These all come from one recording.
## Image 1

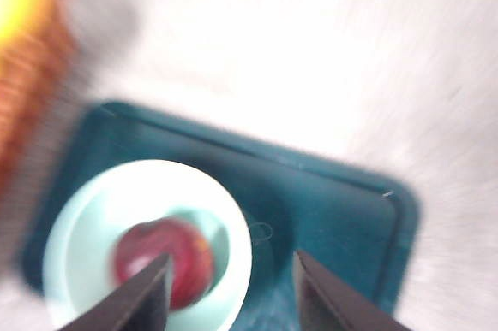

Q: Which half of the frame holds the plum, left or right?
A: Left.
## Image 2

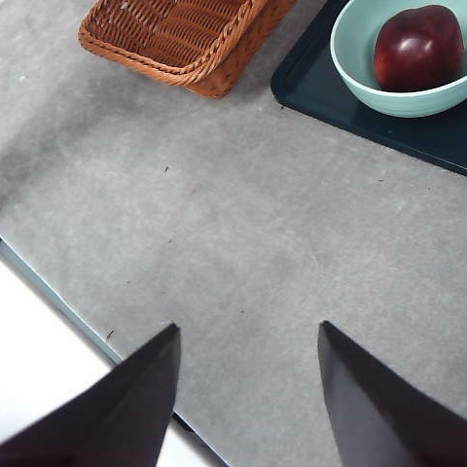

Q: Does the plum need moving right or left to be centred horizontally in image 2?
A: Left.
